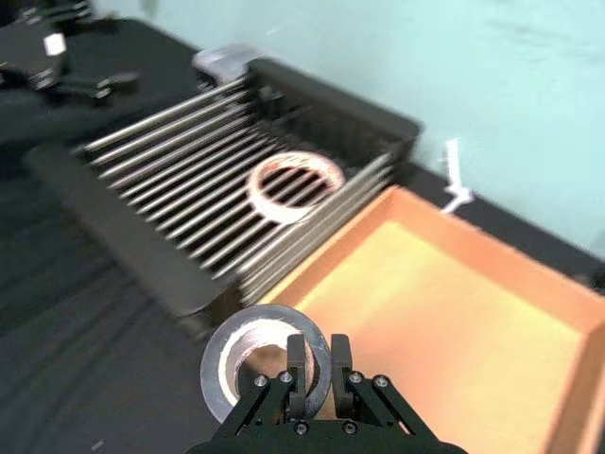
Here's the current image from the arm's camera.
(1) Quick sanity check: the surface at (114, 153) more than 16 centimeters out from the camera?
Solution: yes
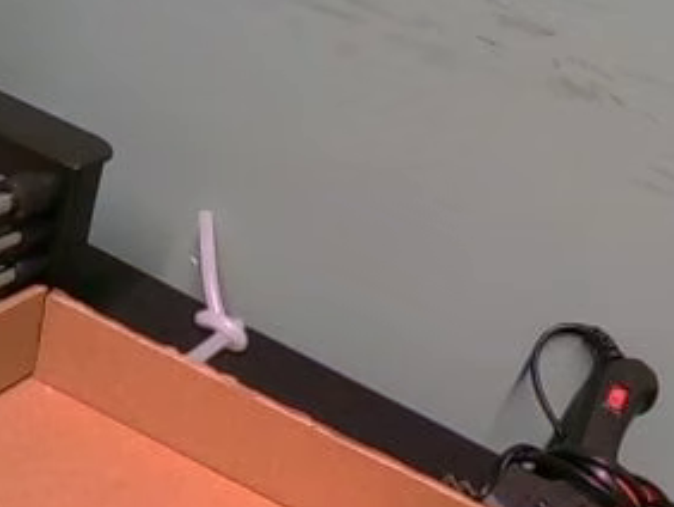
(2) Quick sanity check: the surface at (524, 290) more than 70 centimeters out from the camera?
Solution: no
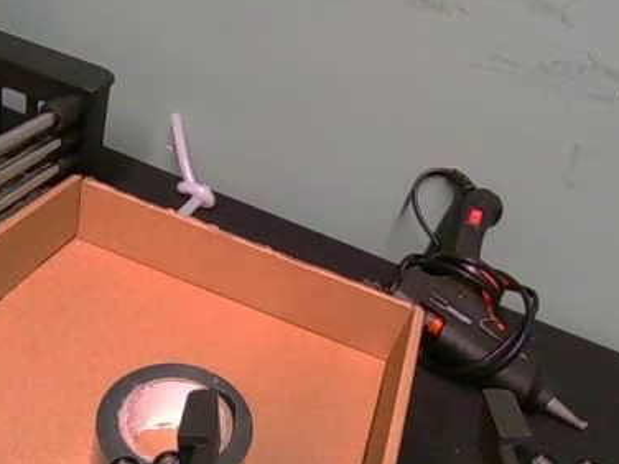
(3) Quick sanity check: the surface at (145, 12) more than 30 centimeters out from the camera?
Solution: yes
